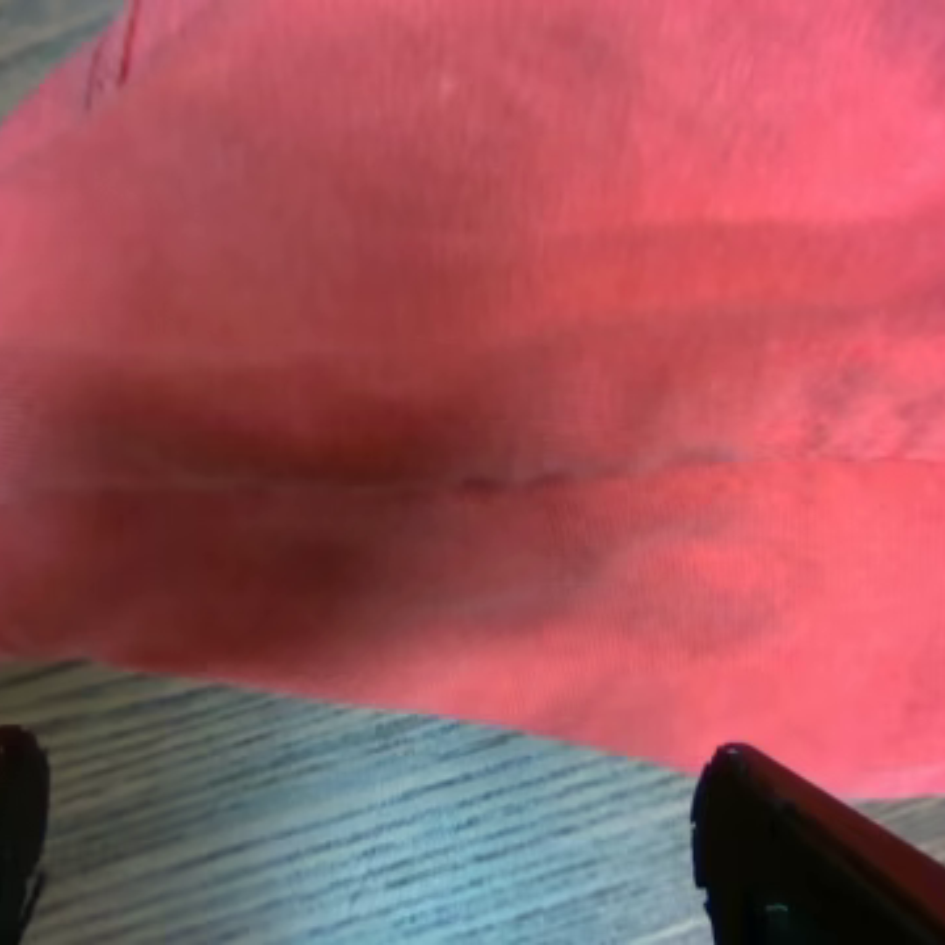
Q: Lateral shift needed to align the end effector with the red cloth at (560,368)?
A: 1.2 inches right
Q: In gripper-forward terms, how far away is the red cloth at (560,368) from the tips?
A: about 2.3 inches
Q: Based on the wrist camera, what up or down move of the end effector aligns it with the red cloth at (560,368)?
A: 1.1 inches up
